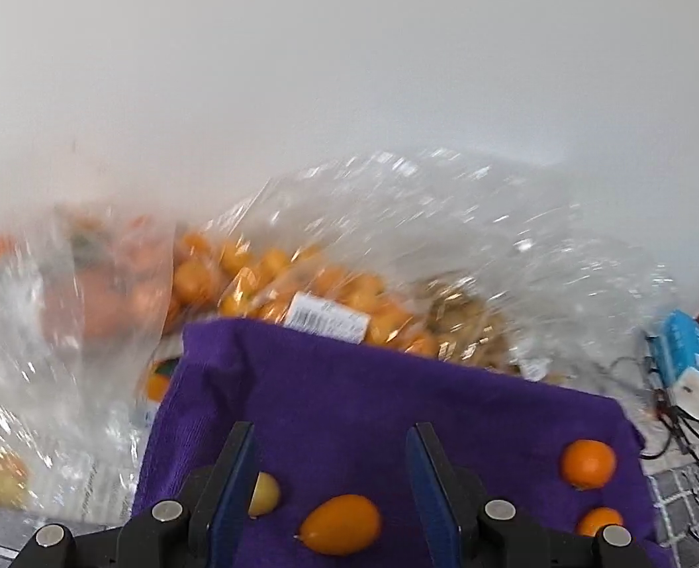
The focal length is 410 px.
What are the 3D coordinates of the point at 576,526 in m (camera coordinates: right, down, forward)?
(0.168, 0.169, 0.222)

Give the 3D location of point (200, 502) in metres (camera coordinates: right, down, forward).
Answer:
(-0.032, 0.046, 0.073)

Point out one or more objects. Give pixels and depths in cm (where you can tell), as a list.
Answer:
- small yellow-green fruit (264, 495)
- oval orange kumquat (339, 523): 17.7 cm
- purple towel (404, 399): 27.1 cm

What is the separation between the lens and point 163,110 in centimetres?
28.9

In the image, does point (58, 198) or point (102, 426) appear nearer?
point (102, 426)

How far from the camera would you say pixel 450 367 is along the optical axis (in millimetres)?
274

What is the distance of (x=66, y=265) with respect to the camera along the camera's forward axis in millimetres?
213

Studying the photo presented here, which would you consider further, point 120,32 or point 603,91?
point 603,91

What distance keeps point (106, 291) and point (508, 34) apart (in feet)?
1.18

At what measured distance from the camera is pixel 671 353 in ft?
1.32

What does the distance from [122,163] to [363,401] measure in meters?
0.28

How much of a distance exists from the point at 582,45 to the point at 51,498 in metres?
0.51

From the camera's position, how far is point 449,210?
0.887ft

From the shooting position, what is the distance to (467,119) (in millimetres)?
318

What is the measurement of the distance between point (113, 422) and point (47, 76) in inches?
11.73

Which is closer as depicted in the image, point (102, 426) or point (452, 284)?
point (102, 426)

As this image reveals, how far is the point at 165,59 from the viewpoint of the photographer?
0.868ft

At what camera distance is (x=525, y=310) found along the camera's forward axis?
1.060ft
